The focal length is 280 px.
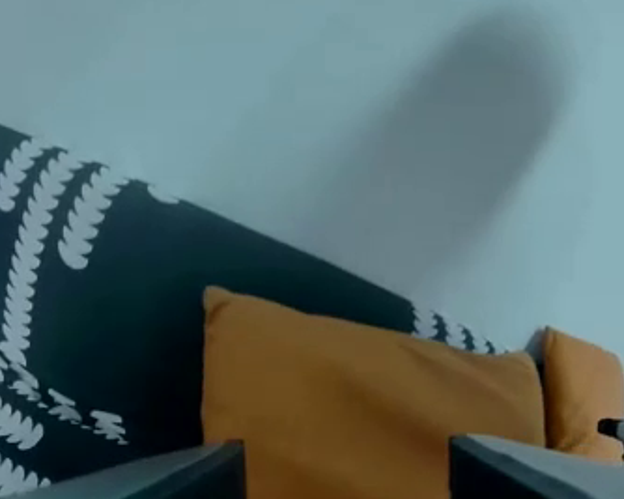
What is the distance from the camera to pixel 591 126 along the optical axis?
389 mm

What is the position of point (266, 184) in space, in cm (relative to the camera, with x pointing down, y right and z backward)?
(-9.0, -6.3, -39.3)

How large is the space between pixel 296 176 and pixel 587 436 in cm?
71.9

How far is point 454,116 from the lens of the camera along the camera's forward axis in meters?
0.386

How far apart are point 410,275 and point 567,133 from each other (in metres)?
0.412

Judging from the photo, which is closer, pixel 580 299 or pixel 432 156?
pixel 432 156

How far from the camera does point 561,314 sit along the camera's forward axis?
49.0 cm

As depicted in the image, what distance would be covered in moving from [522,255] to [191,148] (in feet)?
1.890

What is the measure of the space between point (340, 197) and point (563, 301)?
21.99 inches

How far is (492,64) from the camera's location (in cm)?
36.6

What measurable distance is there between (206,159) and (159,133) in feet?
0.248

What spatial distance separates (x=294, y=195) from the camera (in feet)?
1.312

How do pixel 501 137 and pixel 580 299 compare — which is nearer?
pixel 501 137

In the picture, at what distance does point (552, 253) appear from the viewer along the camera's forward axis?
0.451 meters

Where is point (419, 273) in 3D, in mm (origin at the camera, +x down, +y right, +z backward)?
(37, 175, -439)

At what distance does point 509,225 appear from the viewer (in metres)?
0.431

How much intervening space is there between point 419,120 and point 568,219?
0.376m

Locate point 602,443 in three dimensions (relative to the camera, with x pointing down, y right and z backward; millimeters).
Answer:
(370, 582, -298)

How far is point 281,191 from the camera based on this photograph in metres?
0.397

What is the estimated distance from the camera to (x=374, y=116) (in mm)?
383

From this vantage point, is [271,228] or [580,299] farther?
[580,299]
